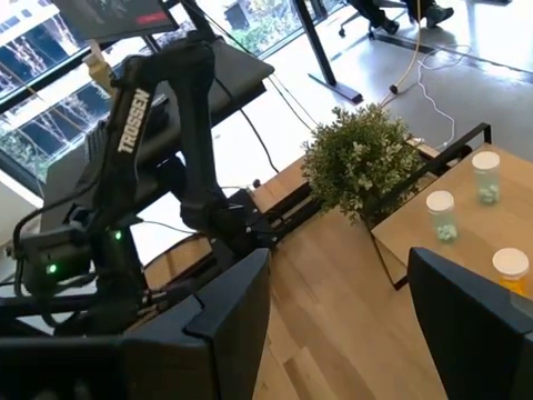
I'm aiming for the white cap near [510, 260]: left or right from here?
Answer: right
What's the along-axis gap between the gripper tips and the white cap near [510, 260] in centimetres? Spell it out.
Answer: sixteen centimetres
